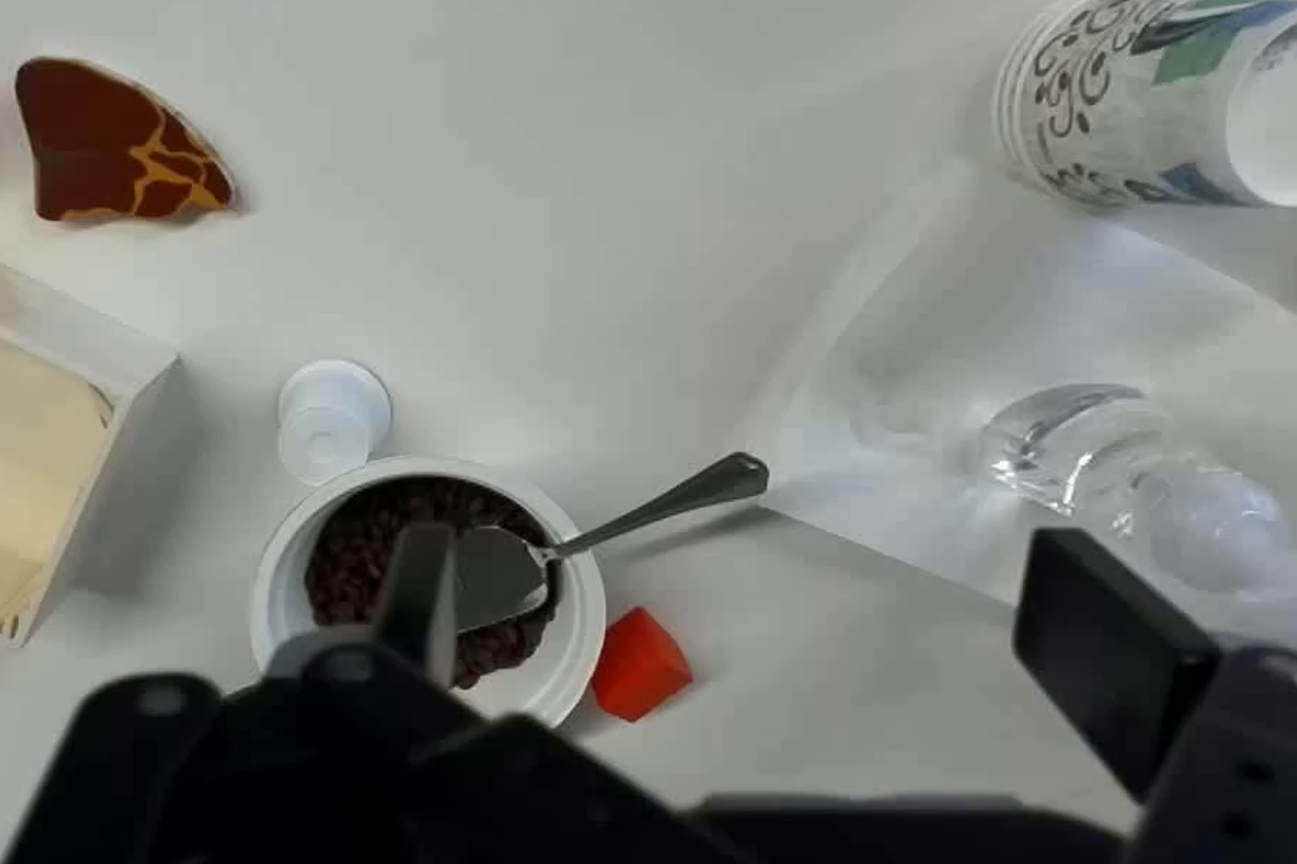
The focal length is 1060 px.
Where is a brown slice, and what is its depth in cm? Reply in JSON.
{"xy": [126, 163], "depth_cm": 43.9}
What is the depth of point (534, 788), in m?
0.09
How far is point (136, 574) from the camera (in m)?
0.51
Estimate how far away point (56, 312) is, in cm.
44.8
